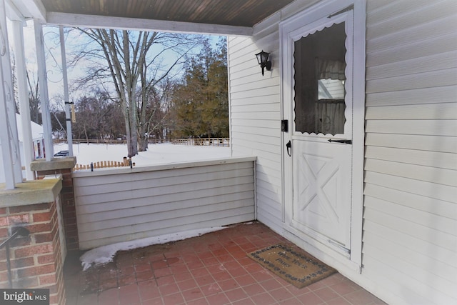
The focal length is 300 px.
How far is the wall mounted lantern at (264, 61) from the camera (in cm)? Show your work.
Opposite edges: (261, 50), (268, 71)
Real size ≈ 25.1 cm
Size in pixels = √((268 − 261)² + (71 − 50)²) = 22 px
Distance from the camera = focal length × real size ÷ size in pixels = 300 × 25.1 ÷ 22 = 342.3 cm
